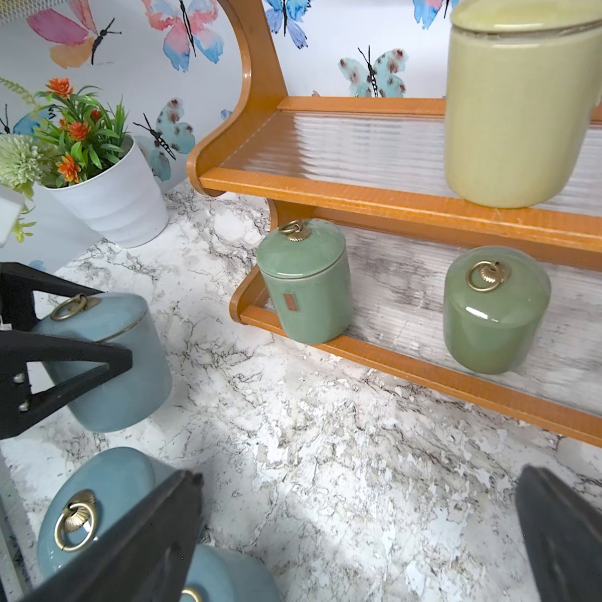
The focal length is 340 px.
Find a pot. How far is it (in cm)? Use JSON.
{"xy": [116, 201], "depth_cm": 45.3}
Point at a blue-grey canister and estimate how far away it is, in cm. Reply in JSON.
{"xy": [106, 316], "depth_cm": 25.7}
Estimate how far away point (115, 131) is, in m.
0.439
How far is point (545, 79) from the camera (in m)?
0.151
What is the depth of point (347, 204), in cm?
23.3
